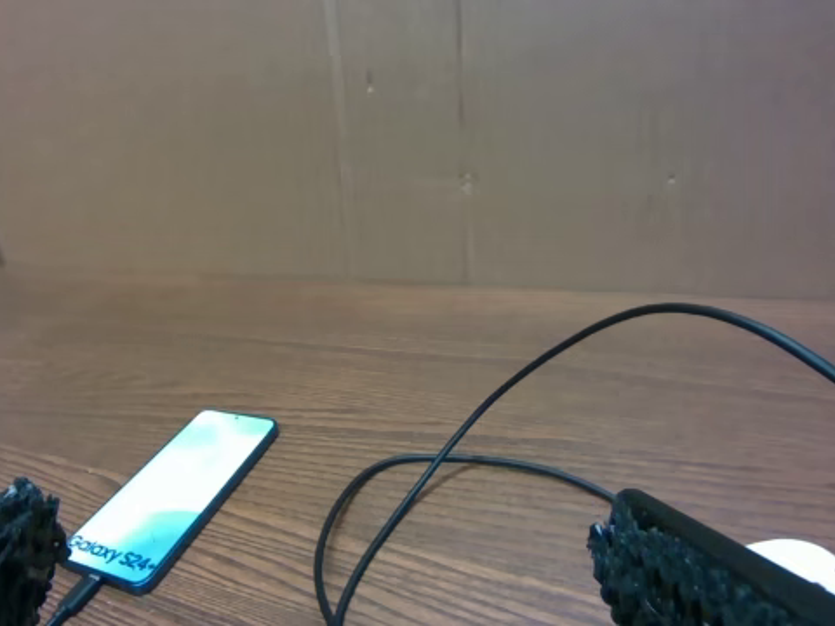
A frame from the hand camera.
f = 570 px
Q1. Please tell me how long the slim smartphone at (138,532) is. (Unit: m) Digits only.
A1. 0.154

